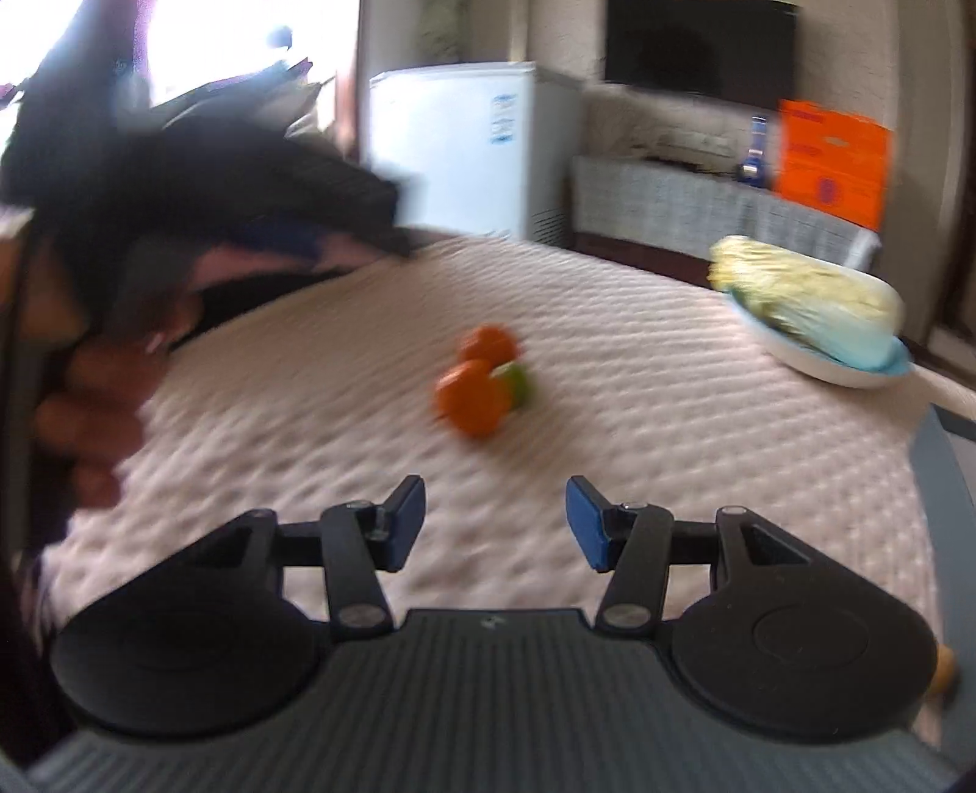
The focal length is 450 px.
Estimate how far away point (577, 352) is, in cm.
33.2
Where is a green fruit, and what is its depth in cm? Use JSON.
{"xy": [510, 373], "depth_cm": 26.1}
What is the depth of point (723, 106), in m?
1.58
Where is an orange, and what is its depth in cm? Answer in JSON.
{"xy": [489, 342], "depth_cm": 28.0}
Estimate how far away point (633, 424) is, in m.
0.26
